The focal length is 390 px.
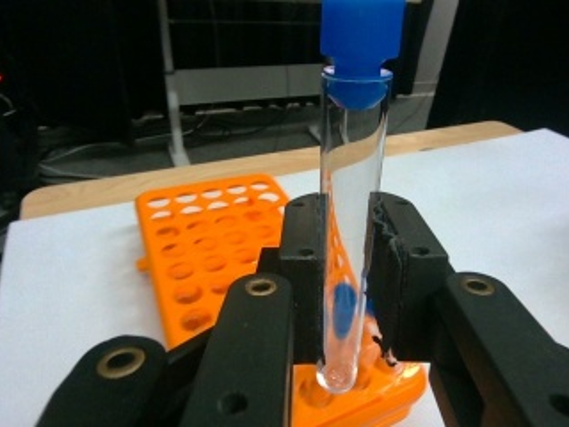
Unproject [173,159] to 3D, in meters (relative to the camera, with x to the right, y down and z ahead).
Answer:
(-0.500, -0.245, 1.784)

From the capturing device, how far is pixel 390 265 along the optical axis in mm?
79

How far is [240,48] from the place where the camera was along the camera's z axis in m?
1.952

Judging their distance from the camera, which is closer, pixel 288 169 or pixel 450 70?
pixel 288 169

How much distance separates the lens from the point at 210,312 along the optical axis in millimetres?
236

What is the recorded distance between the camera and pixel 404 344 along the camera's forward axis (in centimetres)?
8.1

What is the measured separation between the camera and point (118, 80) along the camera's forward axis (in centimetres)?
151.1

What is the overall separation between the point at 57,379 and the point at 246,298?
0.241 meters

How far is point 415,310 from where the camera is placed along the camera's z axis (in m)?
0.077

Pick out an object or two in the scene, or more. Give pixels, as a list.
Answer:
- clear test tube [351, 205]

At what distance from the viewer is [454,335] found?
0.065 metres

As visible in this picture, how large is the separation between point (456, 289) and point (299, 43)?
2245mm

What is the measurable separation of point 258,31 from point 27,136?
3.748 ft

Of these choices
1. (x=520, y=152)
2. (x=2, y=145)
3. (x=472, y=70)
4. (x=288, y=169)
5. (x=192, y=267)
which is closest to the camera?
(x=192, y=267)

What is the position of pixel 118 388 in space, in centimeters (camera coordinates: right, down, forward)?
(-2.3, 2.5, 5.5)

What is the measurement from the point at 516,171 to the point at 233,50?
1.699 meters

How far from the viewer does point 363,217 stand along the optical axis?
7.6 centimetres

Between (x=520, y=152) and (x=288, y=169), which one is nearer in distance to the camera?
(x=288, y=169)
